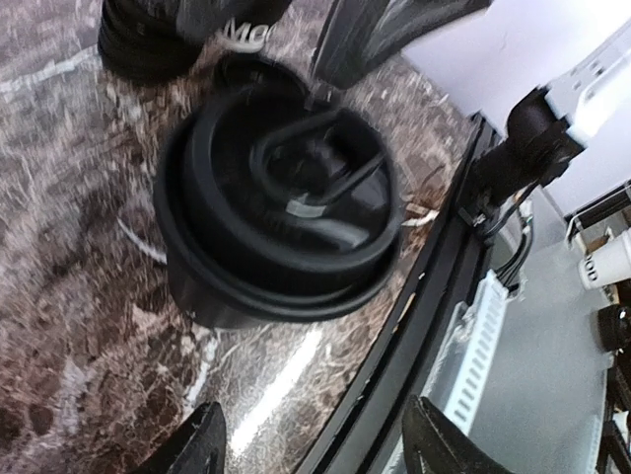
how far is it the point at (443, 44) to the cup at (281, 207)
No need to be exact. approximately 56 centimeters
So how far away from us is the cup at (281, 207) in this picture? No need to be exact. approximately 9 centimeters
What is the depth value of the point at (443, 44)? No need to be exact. approximately 48 centimeters
